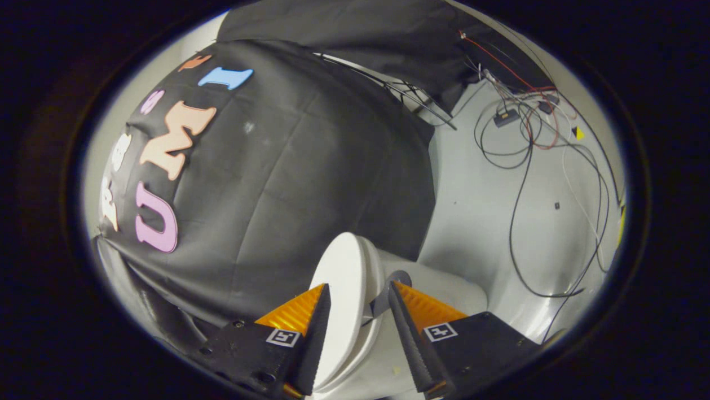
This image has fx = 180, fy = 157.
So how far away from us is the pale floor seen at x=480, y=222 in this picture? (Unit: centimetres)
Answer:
The distance from the camera to the pale floor seen at x=480, y=222 is 41.0 centimetres.
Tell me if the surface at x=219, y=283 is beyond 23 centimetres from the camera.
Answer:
yep
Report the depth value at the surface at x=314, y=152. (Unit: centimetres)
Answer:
From the viewpoint of this photo, the surface at x=314, y=152 is 53.7 centimetres away.
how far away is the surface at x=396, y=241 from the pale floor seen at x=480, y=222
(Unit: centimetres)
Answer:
Straight-line distance, the pale floor seen at x=480, y=222 to the surface at x=396, y=241: 29.4 centimetres.
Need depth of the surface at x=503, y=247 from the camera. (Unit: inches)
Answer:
The surface at x=503, y=247 is at a depth of 12.0 inches.
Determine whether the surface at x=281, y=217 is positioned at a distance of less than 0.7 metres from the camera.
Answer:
yep
